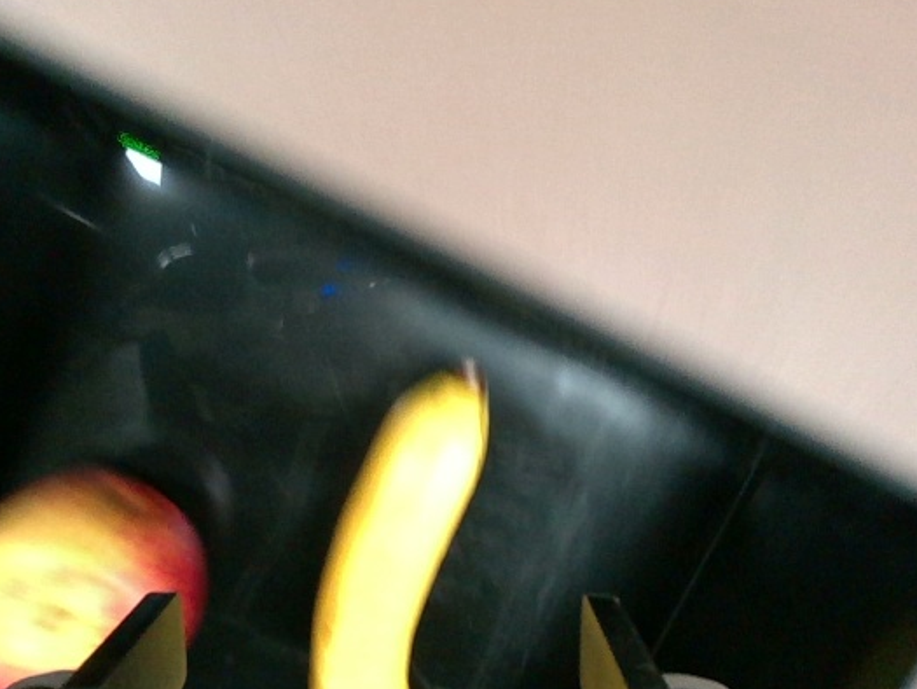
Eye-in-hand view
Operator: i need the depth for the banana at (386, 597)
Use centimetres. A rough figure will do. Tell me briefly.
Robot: 24 cm from the camera.
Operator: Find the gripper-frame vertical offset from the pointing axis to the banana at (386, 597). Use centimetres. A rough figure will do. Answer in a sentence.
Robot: Go 2 cm down.
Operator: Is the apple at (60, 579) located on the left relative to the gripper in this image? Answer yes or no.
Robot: Yes.
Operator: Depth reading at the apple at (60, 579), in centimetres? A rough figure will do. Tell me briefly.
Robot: Approximately 20 cm.
